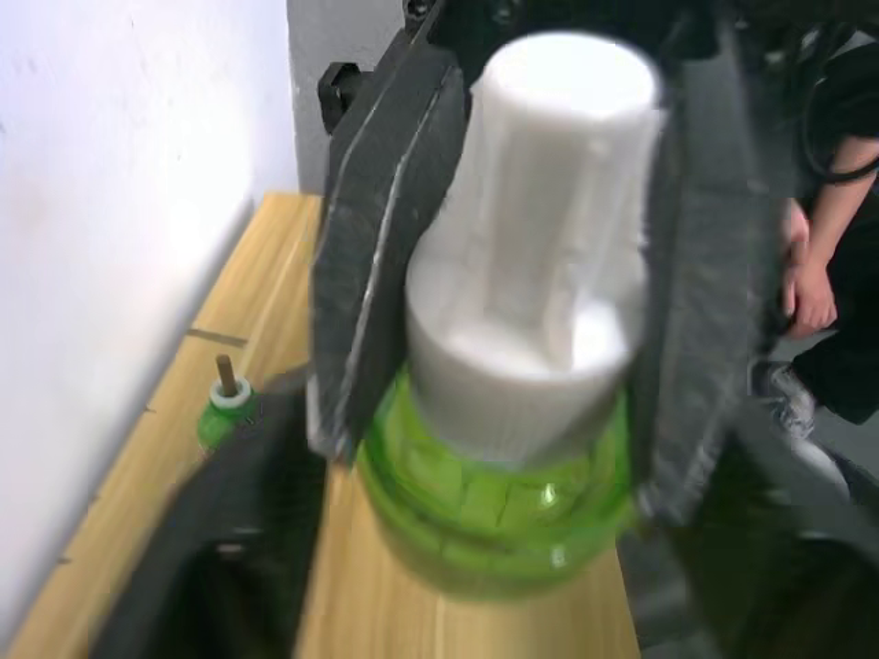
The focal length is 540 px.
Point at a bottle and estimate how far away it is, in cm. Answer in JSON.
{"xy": [492, 460], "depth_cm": 7.5}
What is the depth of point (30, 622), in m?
0.282
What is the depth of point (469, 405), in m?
0.067
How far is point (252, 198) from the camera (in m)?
0.609
